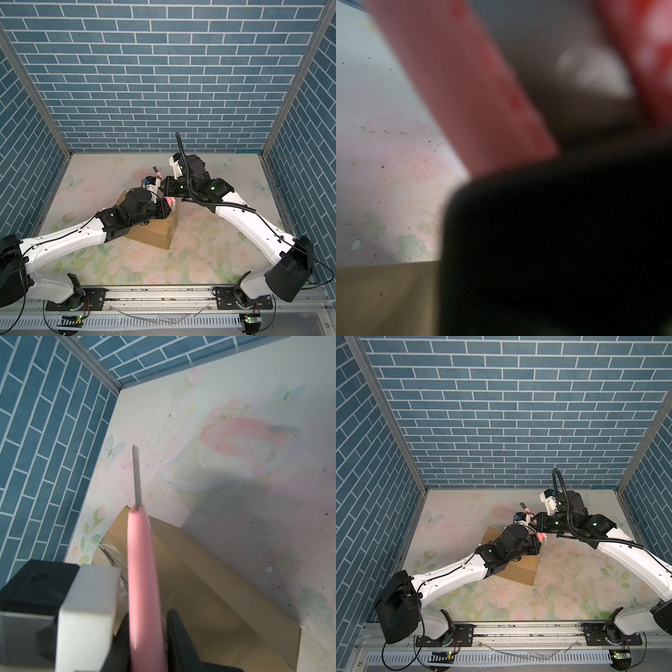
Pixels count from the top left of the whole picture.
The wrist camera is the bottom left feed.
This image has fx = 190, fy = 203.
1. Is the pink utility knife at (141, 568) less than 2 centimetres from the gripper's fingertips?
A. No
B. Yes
A.
